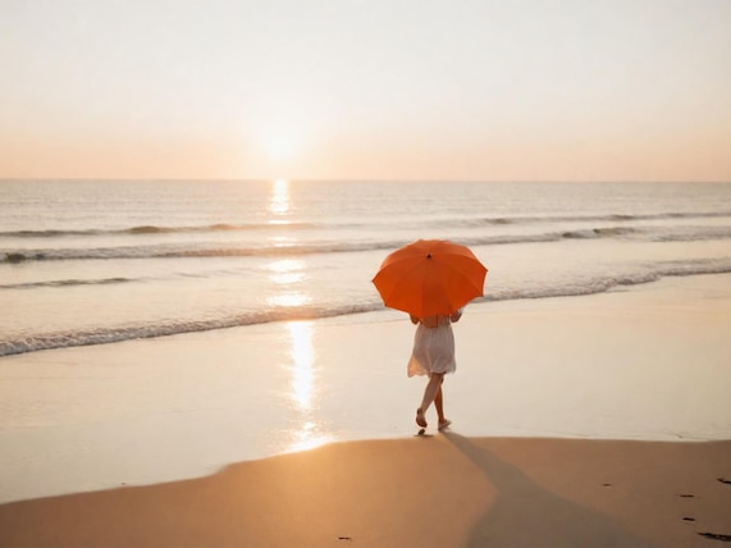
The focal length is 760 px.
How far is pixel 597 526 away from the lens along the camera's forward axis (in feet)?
16.8

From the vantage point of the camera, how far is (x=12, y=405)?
322 inches

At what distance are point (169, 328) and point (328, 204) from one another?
58426mm

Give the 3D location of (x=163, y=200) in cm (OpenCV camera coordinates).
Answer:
(-1848, -672, 6952)

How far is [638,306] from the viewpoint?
46.9 ft

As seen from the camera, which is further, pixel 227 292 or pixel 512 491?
pixel 227 292

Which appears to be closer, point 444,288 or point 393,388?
point 444,288

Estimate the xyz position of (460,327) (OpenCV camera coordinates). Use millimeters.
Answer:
(1546, 867, 12468)

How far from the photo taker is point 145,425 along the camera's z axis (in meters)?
7.46

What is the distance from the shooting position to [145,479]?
6.02 metres

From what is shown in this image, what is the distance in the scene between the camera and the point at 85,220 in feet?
139

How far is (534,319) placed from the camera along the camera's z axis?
42.7ft

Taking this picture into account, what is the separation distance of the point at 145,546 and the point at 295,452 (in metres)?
1.99

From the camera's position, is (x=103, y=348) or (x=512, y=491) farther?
(x=103, y=348)

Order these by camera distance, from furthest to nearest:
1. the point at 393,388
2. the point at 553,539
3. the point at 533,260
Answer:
the point at 533,260 → the point at 393,388 → the point at 553,539

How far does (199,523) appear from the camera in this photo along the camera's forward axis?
524 cm

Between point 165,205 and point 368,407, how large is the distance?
184ft

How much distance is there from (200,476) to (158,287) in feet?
38.9

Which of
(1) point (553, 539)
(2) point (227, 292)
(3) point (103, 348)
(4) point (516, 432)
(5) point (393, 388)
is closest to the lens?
(1) point (553, 539)

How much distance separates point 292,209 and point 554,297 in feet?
153

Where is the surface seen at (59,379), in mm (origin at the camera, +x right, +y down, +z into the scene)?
(-3751, 1295, 9317)

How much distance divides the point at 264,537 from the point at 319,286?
12537mm

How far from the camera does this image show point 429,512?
5.37 m
